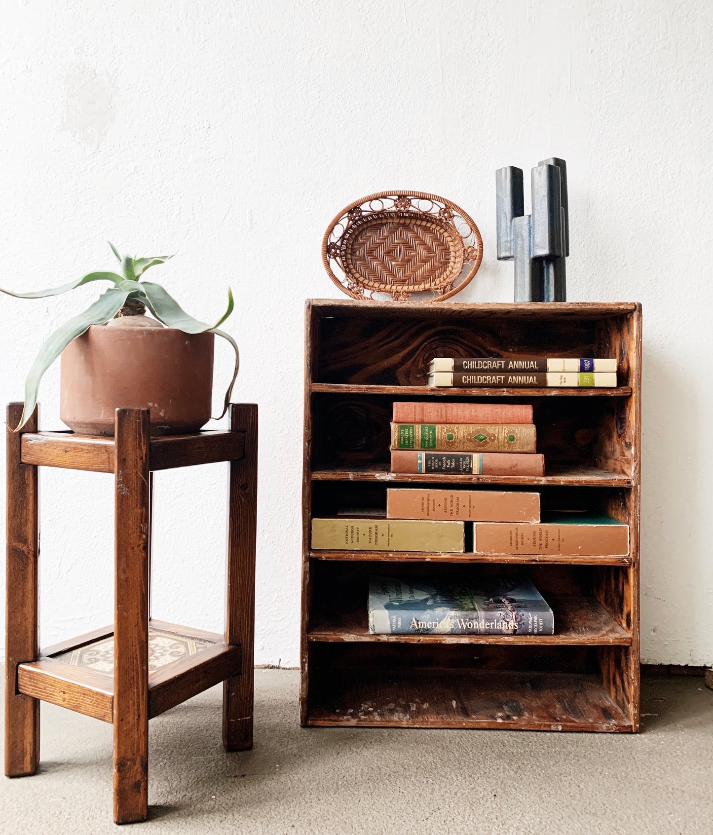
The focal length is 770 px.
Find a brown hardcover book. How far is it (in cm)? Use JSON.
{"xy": [555, 536], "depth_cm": 105.6}
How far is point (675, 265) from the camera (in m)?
1.215
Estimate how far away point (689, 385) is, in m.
1.217
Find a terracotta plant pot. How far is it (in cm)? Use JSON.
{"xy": [136, 376], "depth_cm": 87.6}
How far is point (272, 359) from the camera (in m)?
1.231
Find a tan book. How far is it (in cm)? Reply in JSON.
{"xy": [387, 535], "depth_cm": 106.3}
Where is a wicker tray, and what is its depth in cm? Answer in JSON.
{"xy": [402, 246], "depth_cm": 118.9}
